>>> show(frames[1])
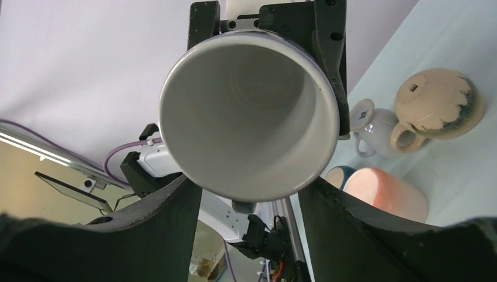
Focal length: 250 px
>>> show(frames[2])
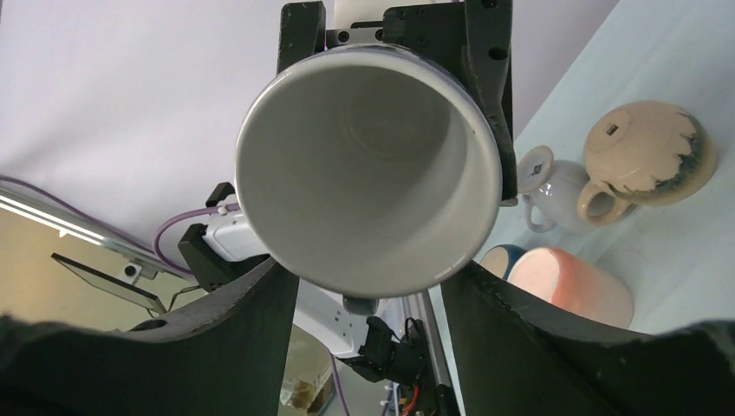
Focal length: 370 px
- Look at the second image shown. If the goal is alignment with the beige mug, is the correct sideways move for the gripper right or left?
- right
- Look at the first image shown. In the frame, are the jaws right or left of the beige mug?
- left
